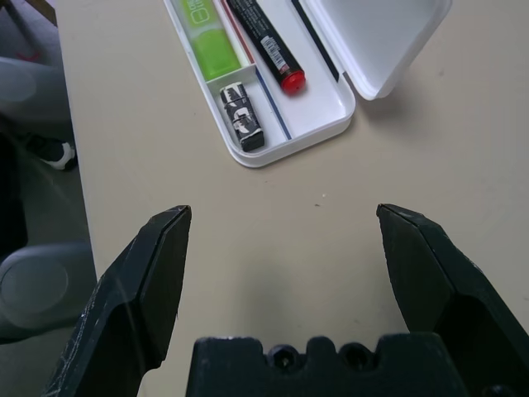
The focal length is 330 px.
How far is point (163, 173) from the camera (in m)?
0.213
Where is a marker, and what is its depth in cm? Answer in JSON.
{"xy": [273, 49], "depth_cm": 21.6}
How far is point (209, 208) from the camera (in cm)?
20.6
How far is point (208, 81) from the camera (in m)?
0.219
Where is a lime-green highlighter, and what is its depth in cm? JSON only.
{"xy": [217, 59], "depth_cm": 21.7}
